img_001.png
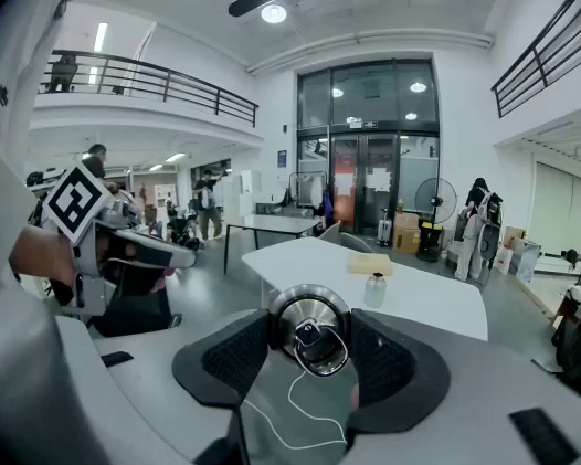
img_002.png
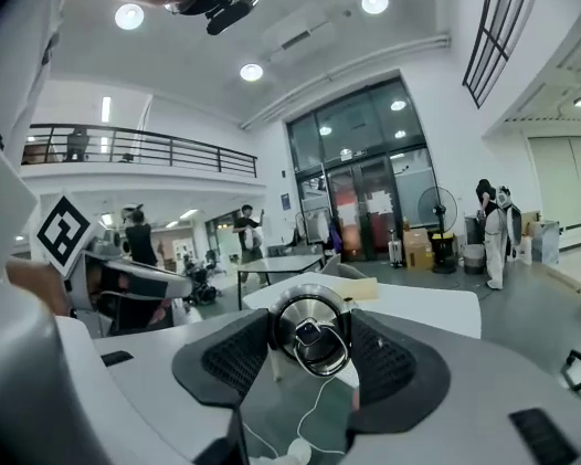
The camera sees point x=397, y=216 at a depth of 3.25 meters.
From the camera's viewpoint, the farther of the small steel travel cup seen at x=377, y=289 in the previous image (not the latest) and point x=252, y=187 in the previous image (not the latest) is point x=252, y=187 in the previous image (not the latest).
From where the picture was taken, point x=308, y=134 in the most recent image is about 4.38 meters away.
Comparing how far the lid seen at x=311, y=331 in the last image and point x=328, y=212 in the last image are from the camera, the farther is point x=328, y=212 in the last image.
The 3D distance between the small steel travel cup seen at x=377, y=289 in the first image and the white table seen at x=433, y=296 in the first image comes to 0.27 meters.
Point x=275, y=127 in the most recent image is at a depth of 4.69 meters.
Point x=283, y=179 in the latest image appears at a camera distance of 4.67 meters.
